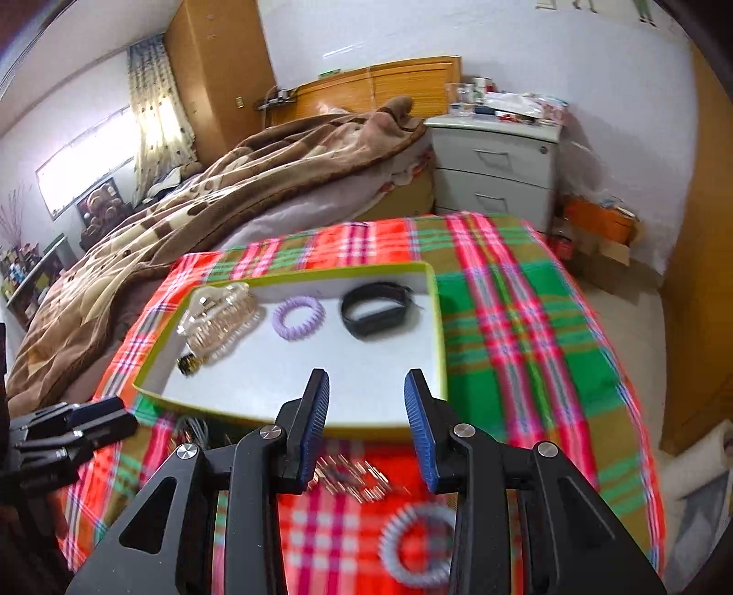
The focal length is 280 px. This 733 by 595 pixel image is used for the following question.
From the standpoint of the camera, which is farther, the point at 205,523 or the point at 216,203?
the point at 216,203

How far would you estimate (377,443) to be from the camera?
17.0cm

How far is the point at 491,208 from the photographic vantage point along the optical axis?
2.524ft

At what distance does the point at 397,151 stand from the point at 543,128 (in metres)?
0.44

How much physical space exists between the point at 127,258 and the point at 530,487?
3.239ft

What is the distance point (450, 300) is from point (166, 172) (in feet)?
8.83

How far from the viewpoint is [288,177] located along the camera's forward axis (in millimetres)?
622

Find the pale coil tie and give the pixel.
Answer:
[416,545]

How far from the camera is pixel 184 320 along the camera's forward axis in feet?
0.80

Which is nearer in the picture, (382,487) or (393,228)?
(382,487)

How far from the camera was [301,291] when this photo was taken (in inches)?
11.15

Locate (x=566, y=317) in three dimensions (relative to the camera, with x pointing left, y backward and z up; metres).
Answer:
(-0.182, -0.207, -0.009)

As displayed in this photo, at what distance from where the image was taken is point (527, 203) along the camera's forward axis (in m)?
0.68

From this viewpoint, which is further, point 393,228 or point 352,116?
point 352,116

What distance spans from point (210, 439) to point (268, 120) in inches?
84.89

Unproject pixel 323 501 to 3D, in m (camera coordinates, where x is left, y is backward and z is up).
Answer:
(0.026, -0.147, -0.123)

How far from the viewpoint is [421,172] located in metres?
0.83

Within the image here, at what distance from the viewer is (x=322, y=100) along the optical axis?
1.33 meters
